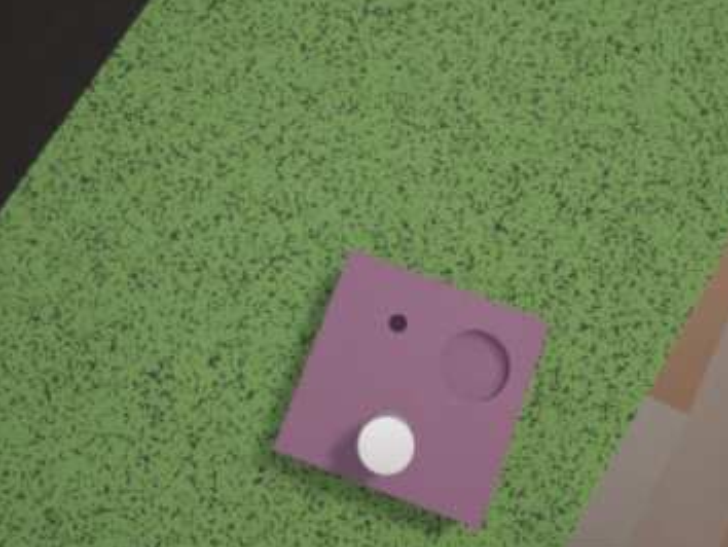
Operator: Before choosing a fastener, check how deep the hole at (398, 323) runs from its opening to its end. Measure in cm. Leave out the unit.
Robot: 1.7
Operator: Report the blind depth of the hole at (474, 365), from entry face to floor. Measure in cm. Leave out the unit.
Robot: 0.6
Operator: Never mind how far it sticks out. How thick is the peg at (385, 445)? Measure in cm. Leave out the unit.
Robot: 2.4
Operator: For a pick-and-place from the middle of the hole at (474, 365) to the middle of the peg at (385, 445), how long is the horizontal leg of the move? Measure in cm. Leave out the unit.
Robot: 5.5
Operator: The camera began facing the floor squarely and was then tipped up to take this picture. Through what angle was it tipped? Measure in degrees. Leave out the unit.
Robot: 9
